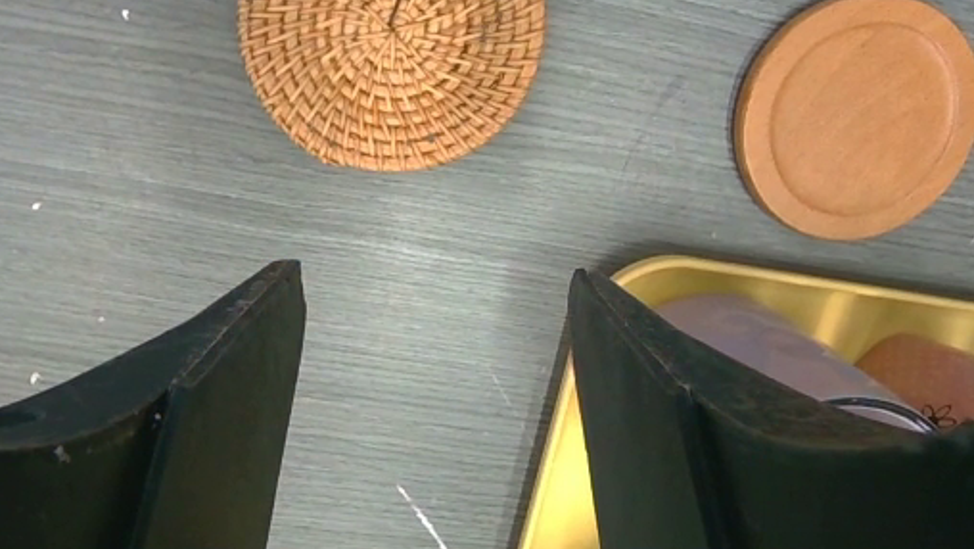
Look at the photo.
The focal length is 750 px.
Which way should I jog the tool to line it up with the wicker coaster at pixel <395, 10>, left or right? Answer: My answer: left.
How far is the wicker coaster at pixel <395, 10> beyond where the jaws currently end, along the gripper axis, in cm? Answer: Roughly 11.6 cm ahead of the tips.
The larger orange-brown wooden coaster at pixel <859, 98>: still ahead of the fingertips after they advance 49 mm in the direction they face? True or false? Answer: True.
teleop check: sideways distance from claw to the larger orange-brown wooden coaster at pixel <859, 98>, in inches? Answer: Maybe 5.8 in to the right.
